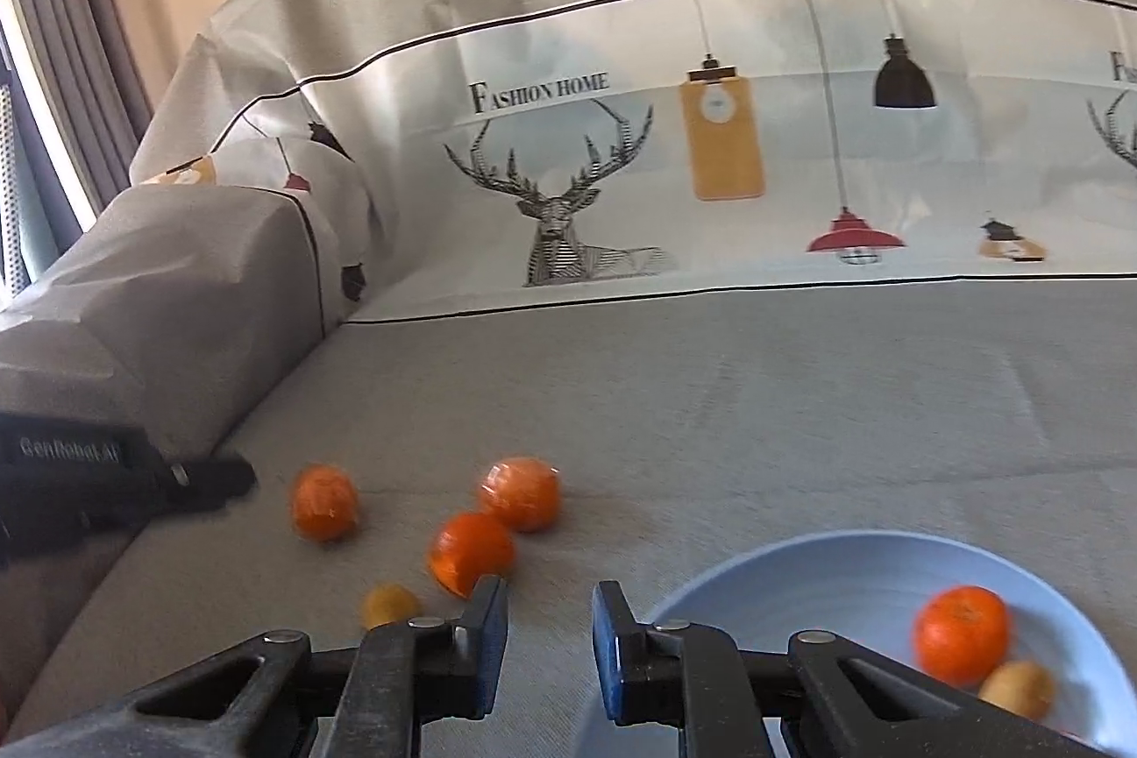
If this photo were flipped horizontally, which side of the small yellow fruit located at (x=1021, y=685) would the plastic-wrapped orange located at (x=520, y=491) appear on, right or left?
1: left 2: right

2: right

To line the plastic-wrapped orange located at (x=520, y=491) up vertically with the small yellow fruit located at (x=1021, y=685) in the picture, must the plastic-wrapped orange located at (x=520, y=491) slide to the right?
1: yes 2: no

1: yes

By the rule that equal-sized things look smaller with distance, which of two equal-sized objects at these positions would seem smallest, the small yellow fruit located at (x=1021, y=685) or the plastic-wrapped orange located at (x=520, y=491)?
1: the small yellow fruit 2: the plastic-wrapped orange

2: the plastic-wrapped orange

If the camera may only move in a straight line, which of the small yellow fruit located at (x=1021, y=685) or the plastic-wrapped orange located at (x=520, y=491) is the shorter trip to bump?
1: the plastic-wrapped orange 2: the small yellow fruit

2: the small yellow fruit

